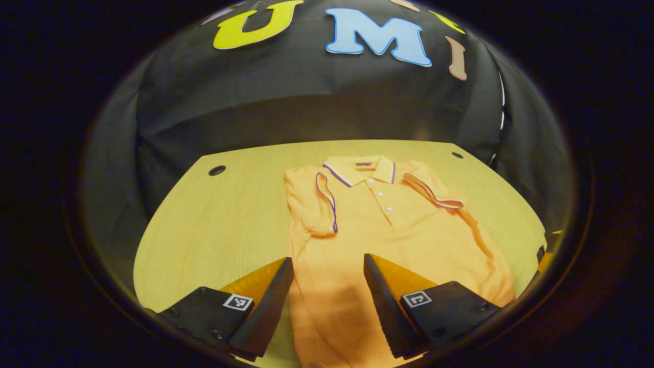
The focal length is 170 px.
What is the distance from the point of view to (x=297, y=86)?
1.284ft

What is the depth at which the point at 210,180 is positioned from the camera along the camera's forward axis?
1.145 feet

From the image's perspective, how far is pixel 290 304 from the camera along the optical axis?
13.7 cm

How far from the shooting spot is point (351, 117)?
0.486 m

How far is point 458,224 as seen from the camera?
0.224 m

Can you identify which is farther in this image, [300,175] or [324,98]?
[324,98]

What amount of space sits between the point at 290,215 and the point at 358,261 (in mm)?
134

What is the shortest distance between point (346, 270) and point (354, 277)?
16mm

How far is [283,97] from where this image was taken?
412mm

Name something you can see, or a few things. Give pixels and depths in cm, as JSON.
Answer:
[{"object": "table", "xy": [214, 225], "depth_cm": 23.0}, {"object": "shirt", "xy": [378, 240], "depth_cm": 21.7}]

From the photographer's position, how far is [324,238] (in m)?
0.220

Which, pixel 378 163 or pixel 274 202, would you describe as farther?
pixel 378 163

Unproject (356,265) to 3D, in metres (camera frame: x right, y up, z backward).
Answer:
(0.038, -0.111, -0.185)

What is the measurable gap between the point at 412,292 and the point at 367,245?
0.461 ft

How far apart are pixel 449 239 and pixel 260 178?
40.8cm

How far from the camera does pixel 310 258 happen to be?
193mm

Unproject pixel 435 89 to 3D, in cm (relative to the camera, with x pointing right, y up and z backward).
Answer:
(40.1, 41.7, -39.4)

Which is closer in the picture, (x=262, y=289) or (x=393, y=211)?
(x=262, y=289)
